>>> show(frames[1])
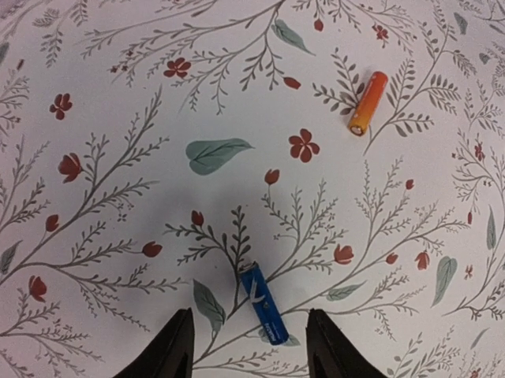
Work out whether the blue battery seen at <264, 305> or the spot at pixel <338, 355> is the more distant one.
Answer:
The blue battery seen at <264, 305>
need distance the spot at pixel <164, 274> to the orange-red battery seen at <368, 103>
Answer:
0.139 metres
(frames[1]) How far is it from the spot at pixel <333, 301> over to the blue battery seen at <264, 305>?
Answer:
0.038 metres
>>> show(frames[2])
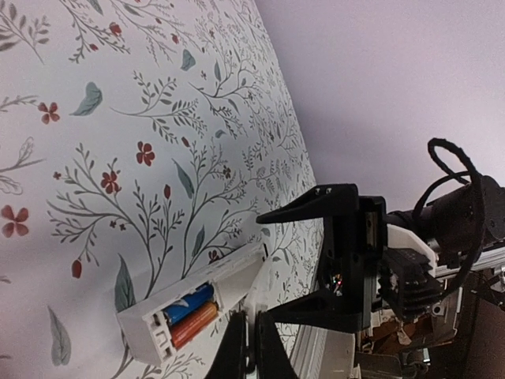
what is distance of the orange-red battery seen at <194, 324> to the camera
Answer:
0.132 metres
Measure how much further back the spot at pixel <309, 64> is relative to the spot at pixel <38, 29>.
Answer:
0.557 metres
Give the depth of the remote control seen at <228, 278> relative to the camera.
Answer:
0.179 metres
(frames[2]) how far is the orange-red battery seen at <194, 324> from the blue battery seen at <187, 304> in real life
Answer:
0.012 metres
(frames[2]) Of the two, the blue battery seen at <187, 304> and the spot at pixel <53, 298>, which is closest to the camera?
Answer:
The spot at pixel <53, 298>
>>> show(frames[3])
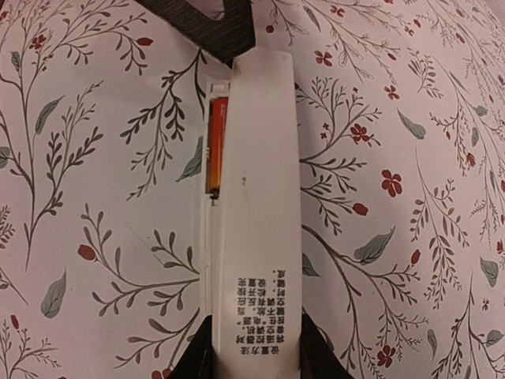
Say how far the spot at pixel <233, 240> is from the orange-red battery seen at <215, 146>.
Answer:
0.051 metres
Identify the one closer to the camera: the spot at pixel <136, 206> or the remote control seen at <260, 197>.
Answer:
The remote control seen at <260, 197>
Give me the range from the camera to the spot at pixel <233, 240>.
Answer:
0.082 metres
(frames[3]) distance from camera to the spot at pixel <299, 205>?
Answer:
0.091 metres
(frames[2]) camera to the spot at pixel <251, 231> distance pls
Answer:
0.274 metres
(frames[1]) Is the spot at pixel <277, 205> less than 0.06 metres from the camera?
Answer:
No
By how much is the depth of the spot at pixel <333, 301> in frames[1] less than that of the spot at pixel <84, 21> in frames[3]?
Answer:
0.020 metres
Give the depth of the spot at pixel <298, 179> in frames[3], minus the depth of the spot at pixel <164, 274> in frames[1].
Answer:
-0.028 metres
